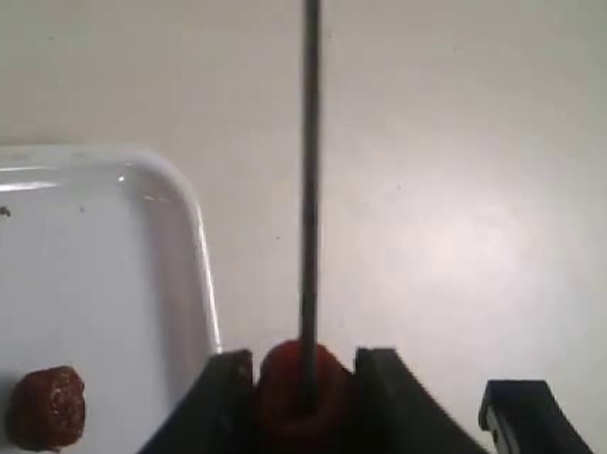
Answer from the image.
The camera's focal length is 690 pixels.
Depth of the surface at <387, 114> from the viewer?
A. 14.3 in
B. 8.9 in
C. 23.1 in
A. 14.3 in
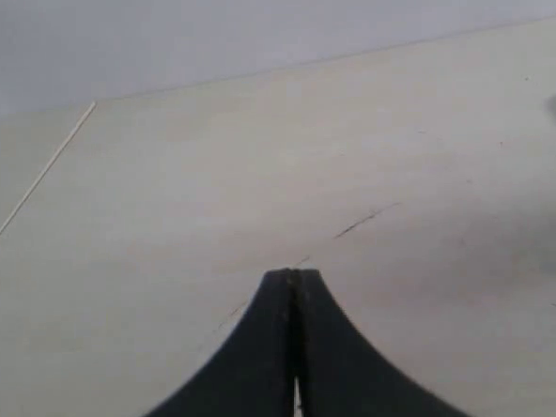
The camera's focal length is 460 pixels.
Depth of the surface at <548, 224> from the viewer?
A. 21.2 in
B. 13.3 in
B. 13.3 in
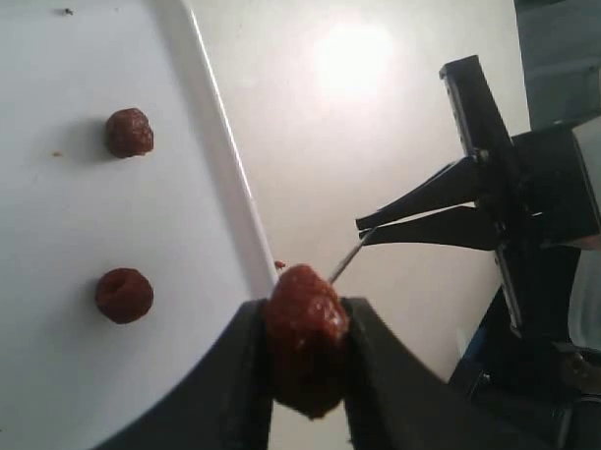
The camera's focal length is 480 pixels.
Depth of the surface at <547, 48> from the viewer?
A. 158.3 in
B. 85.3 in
B. 85.3 in
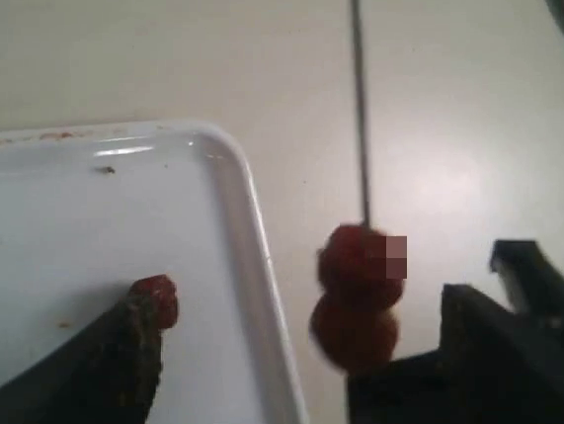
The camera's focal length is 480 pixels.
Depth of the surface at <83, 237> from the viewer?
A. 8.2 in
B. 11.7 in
A. 8.2 in
